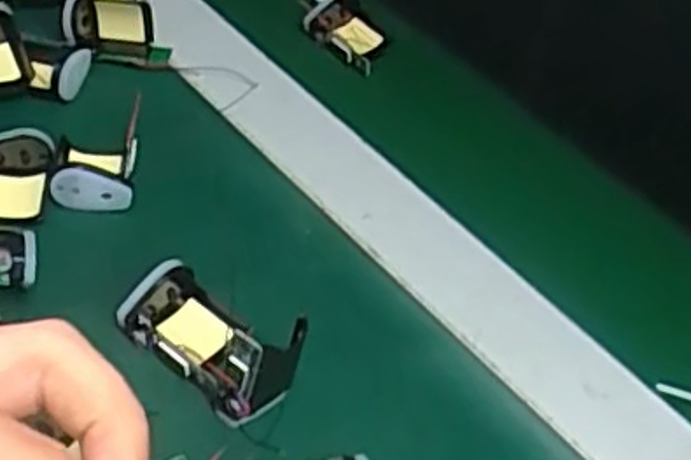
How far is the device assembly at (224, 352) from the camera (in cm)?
37.8
